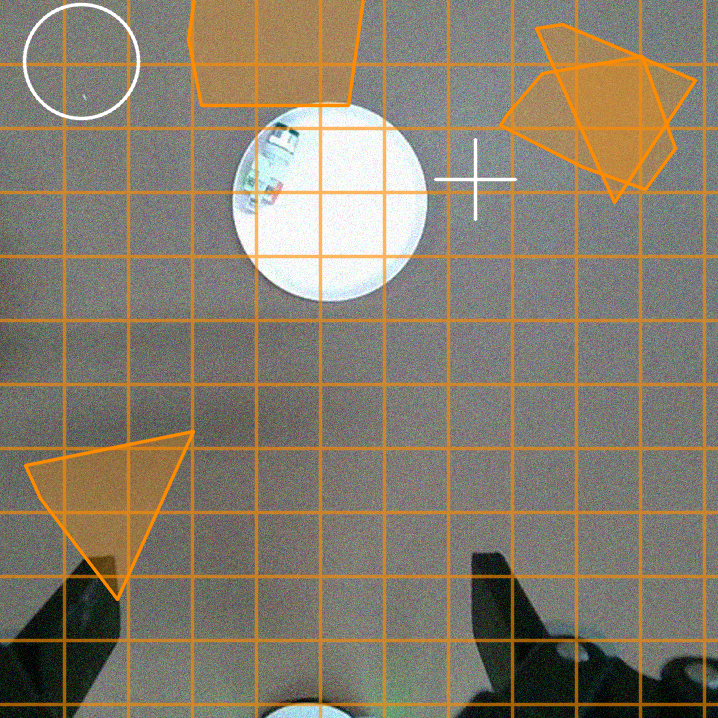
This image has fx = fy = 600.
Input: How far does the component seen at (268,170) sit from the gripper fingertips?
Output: Looks like 442 mm.
